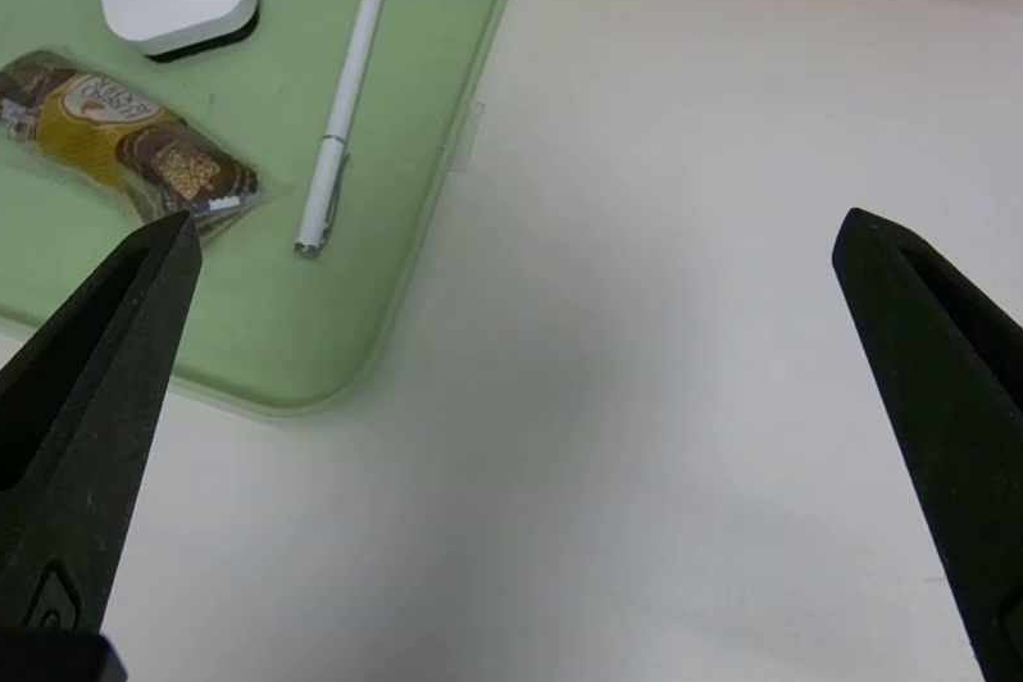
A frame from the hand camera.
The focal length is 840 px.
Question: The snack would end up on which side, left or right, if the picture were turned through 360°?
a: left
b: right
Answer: a

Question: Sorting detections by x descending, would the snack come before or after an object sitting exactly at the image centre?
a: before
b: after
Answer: b

